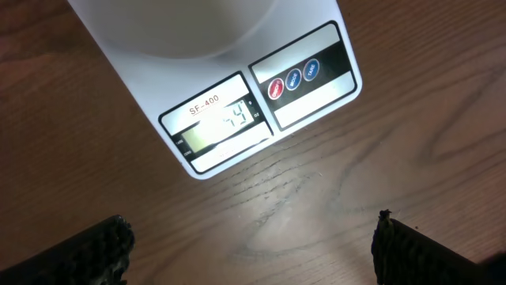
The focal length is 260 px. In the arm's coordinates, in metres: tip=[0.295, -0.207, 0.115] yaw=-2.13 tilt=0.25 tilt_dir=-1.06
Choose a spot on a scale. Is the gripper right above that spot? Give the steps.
Scale: at (224, 103)
Spot straight below the gripper: (236, 153)
Offset right in the image ~ -0.009 m
Offset up in the image ~ 0.039 m
Image right, in the arm's axes = (cos(yaw), sin(yaw)) = (cos(-2.13), sin(-2.13)) = (-0.531, -0.848)
Image up, in the arm's axes = (-sin(yaw), cos(yaw)) = (0.848, -0.531)
Move = offset right * image right + offset up * image up = -0.009 * (-0.531, -0.848) + 0.039 * (0.848, -0.531) = (0.038, -0.013) m
Goal = tip + move = (0.295, -0.207) + (0.038, -0.013) = (0.333, -0.220) m
Length of the move = sqrt(0.038**2 + (-0.013)**2) = 0.040 m
Lined up (within 0.02 m)? 0.040 >= 0.02, so no
